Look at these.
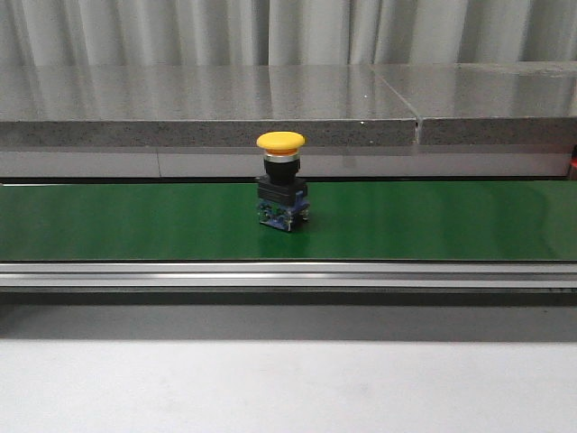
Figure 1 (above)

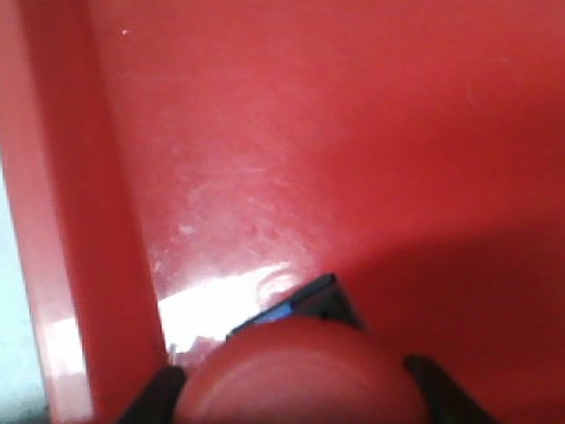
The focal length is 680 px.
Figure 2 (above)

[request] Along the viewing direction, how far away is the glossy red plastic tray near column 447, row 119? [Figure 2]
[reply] 0.197 m
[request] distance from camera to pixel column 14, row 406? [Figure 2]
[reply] 0.204 m
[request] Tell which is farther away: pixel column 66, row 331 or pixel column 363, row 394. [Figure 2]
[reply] pixel column 66, row 331
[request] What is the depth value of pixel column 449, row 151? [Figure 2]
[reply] 0.196 m
